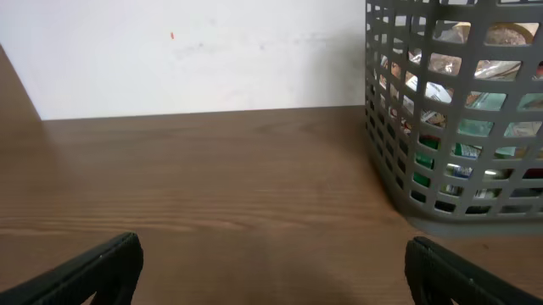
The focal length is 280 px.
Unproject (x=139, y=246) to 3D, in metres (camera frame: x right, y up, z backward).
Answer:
(-0.048, -0.033, -0.097)

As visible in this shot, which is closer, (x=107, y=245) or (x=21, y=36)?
(x=107, y=245)

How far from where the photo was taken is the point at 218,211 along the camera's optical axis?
35.4 centimetres

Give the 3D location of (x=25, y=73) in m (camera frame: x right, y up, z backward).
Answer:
(-0.531, 0.171, -0.582)

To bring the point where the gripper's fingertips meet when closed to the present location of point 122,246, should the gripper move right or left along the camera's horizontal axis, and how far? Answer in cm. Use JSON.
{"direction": "left", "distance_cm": 4.6}

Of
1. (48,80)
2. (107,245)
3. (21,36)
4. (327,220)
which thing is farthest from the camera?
(48,80)

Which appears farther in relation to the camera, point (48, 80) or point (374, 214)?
point (48, 80)

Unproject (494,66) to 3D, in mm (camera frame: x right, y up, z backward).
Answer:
(156, 61, -192)

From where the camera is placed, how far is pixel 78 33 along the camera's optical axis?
1.766ft

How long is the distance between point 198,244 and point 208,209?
0.185 feet

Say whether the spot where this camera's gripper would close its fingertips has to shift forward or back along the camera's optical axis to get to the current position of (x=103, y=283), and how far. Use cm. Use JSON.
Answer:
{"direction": "back", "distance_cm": 1.9}

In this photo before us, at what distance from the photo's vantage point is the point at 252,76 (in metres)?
0.58

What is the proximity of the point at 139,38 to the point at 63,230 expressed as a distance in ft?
1.26

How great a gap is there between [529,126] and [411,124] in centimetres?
8.0

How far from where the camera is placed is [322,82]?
23.13 inches

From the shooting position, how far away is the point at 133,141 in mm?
531

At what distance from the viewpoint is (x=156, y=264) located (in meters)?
0.29

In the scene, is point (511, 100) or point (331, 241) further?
point (331, 241)

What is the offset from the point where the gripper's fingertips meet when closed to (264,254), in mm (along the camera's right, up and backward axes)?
(-9, -75, -199)

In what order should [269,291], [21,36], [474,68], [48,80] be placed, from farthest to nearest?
1. [48,80]
2. [21,36]
3. [269,291]
4. [474,68]

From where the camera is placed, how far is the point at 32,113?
2.041ft

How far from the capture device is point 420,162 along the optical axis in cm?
26.2

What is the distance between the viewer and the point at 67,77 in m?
0.59

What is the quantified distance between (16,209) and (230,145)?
1.038ft

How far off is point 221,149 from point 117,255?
1.336 ft

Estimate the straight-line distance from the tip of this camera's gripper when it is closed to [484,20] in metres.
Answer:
0.19

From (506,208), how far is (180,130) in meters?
0.52
